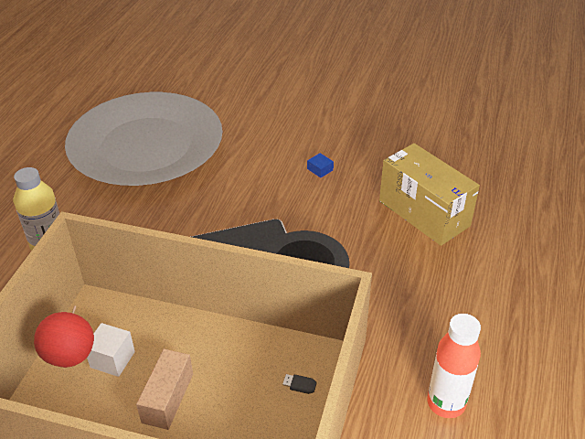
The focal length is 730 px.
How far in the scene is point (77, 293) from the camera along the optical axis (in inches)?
36.91

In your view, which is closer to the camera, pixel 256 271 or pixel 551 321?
pixel 256 271

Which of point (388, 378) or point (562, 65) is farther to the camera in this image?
point (562, 65)

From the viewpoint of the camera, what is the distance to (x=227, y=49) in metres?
1.391

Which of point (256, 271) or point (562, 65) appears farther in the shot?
point (562, 65)

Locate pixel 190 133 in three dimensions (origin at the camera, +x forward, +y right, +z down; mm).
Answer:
(1189, -166, -140)

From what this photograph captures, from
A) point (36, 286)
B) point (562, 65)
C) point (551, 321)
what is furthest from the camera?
point (562, 65)

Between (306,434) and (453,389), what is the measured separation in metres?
0.165

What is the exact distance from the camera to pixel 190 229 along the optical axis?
1.031 metres

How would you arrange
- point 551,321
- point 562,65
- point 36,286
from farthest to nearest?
point 562,65
point 551,321
point 36,286

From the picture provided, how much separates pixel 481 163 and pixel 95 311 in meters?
0.616

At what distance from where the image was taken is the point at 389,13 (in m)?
1.494

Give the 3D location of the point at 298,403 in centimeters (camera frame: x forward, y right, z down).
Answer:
(81.9, 0.7, 20.6)

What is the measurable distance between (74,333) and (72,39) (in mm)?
816

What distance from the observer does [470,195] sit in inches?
38.47

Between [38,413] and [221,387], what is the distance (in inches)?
8.68

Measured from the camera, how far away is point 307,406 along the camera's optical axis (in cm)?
81.7

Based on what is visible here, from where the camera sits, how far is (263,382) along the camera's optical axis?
840 mm

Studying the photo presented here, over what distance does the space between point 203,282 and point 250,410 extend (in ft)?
0.539

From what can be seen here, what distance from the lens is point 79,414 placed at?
2.661 ft

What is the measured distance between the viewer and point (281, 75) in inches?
52.11

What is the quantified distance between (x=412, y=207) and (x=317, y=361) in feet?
0.907

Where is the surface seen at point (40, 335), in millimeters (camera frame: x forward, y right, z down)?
(782, -269, 123)
